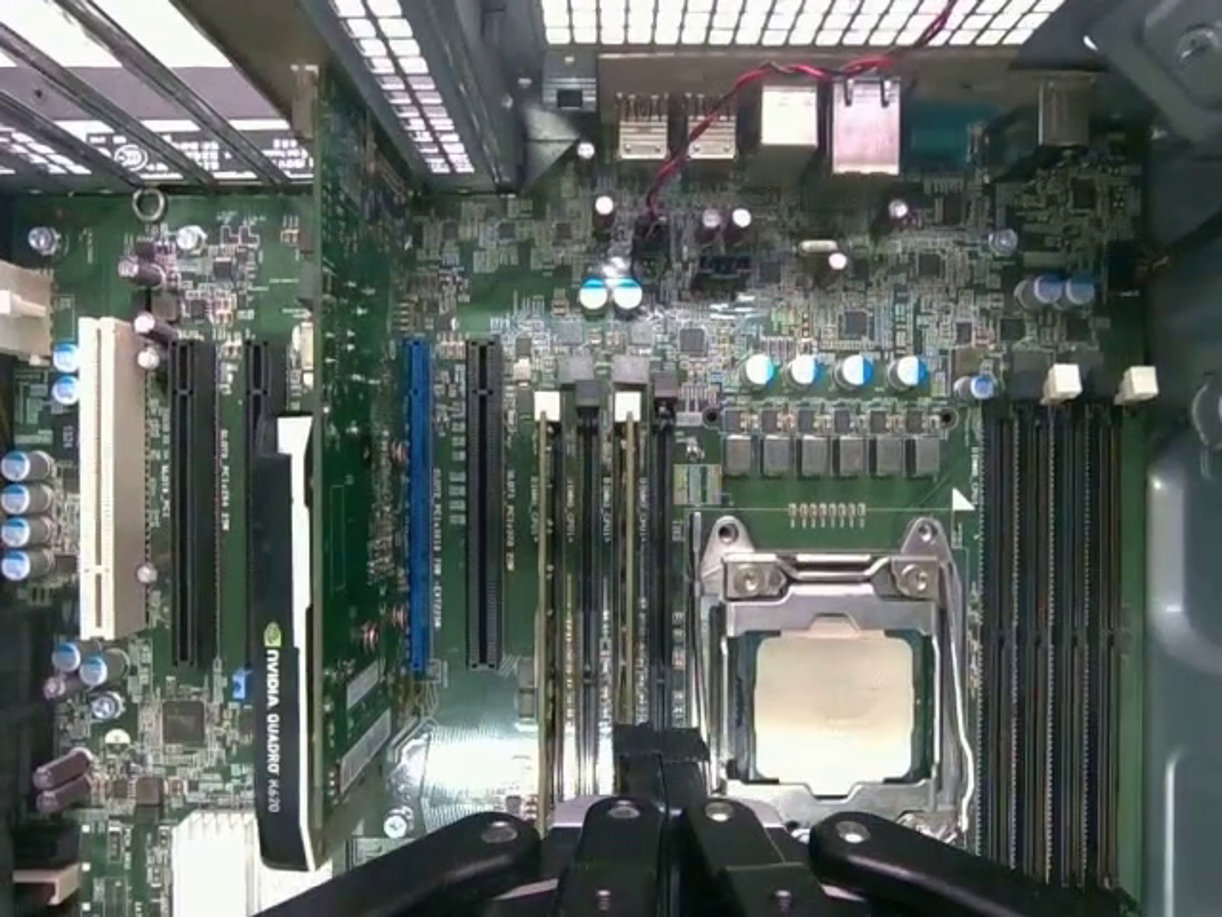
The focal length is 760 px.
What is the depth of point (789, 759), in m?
0.206
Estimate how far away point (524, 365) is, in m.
0.211
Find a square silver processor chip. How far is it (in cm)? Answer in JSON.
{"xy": [833, 696], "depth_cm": 20.6}
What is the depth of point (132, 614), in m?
0.205
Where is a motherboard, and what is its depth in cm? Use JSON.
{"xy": [413, 491], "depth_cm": 20.4}
